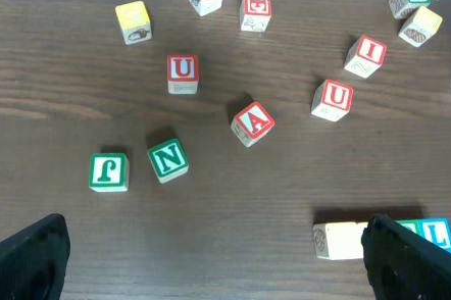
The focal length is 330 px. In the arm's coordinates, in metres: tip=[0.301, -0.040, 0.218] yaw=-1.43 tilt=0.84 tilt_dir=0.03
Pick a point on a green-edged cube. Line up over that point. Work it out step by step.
Green-edged cube: pixel (168, 161)
Going straight down, the gripper lands at: (181, 244)
Offset right in the picture ≈ -0.015 m
Offset up in the picture ≈ 0.070 m
Picture right, in the arm's axes = (cos(yaw), sin(yaw)) = (cos(-1.43), sin(-1.43)) = (0.140, -0.990)
Picture up, in the arm's axes = (-sin(yaw), cos(yaw)) = (0.990, 0.140)
Move = offset right · picture right + offset up · picture up = -0.015 · (0.140, -0.990) + 0.070 · (0.990, 0.140) = (0.067, 0.025) m
Target = tip + move = (0.301, -0.040) + (0.067, 0.025) = (0.368, -0.015) m
Length of the move = √(0.067² + 0.025²) = 0.072 m
Already lined up (within 0.02 m)? 0.072 ≥ 0.02, so no
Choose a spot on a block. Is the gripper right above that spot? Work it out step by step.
Block: pixel (253, 121)
Going straight down, the gripper lands at: (181, 244)
Offset right in the picture ≈ 0.065 m
Offset up in the picture ≈ 0.113 m
Picture right, in the arm's axes = (cos(yaw), sin(yaw)) = (cos(-1.43), sin(-1.43)) = (0.140, -0.990)
Picture up, in the arm's axes = (-sin(yaw), cos(yaw)) = (0.990, 0.140)
Move = offset right · picture right + offset up · picture up = 0.065 · (0.140, -0.990) + 0.113 · (0.990, 0.140) = (0.121, -0.049) m
Target = tip + move = (0.301, -0.040) + (0.121, -0.049) = (0.422, -0.089) m
Length of the move = √(0.121² + (-0.049)²) = 0.131 m
Lined up (within 0.02 m)? 0.131 ≥ 0.02, so no
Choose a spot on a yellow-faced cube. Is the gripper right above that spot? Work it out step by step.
Yellow-faced cube: pixel (133, 15)
Going straight down, the gripper lands at: (181, 244)
Offset right in the picture ≈ -0.063 m
Offset up in the picture ≈ 0.227 m
Picture right, in the arm's axes = (cos(yaw), sin(yaw)) = (cos(-1.43), sin(-1.43)) = (0.140, -0.990)
Picture up, in the arm's axes = (-sin(yaw), cos(yaw)) = (0.990, 0.140)
Move = offset right · picture right + offset up · picture up = -0.063 · (0.140, -0.990) + 0.227 · (0.990, 0.140) = (0.216, 0.094) m
Target = tip + move = (0.301, -0.040) + (0.216, 0.094) = (0.517, 0.054) m
Length of the move = √(0.216² + 0.094²) = 0.236 m
Lined up (within 0.02 m)? 0.236 ≥ 0.02, so no
